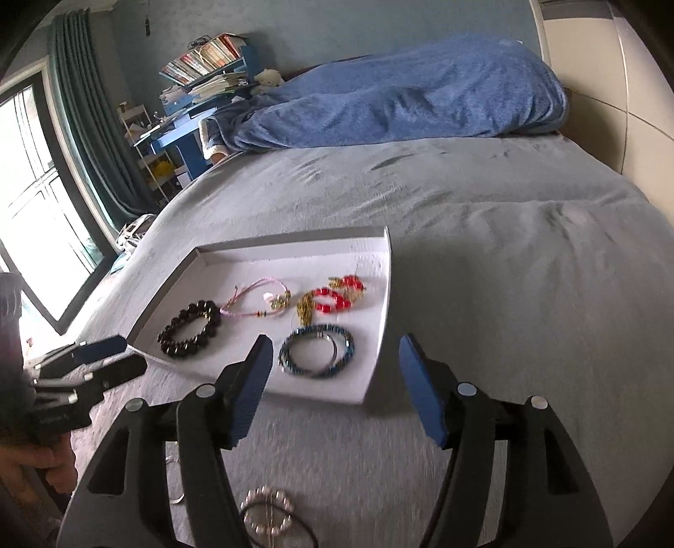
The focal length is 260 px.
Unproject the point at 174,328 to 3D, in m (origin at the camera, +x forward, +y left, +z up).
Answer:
(0.274, 0.196, -0.064)

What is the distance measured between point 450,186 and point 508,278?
229mm

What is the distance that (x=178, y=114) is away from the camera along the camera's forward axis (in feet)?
3.674

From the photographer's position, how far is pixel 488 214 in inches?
12.15

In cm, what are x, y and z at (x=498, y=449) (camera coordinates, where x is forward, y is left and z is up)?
(11.8, -11.0, -11.5)

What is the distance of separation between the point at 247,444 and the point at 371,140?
84.5 cm

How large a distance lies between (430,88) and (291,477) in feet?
3.302

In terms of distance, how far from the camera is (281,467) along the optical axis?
14.7 centimetres

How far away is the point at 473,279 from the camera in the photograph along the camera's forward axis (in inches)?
9.21

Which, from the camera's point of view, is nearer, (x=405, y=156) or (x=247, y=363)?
(x=247, y=363)

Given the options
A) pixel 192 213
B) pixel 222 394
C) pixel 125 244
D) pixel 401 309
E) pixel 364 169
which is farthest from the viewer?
pixel 125 244

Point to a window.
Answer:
(38, 202)

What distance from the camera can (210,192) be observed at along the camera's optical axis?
0.667 m

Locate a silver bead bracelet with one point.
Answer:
(268, 512)

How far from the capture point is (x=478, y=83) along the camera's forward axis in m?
0.544

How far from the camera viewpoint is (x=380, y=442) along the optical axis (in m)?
0.149

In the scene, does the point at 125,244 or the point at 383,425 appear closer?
the point at 383,425

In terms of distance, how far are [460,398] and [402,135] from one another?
831 mm

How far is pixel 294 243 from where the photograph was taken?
31.1 cm
